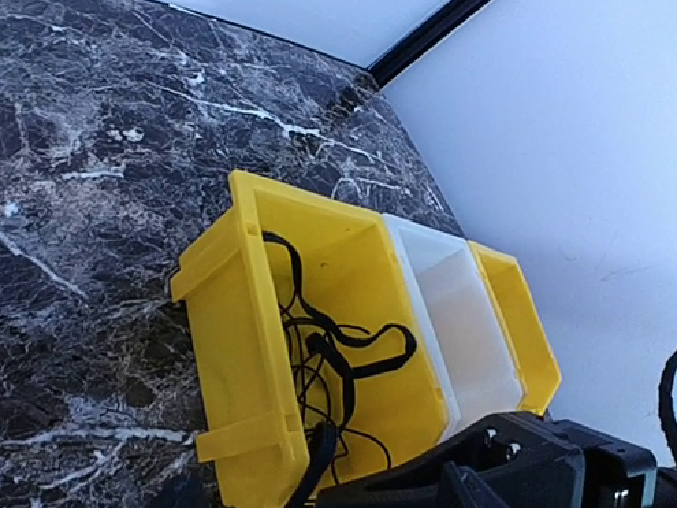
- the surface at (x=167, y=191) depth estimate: 28.9 centimeters
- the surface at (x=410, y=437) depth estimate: 25.6 centimeters
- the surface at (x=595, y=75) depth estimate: 56.1 centimeters
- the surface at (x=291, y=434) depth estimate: 17.3 centimeters
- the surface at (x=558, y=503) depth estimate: 10.9 centimeters
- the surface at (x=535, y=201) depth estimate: 63.7 centimeters
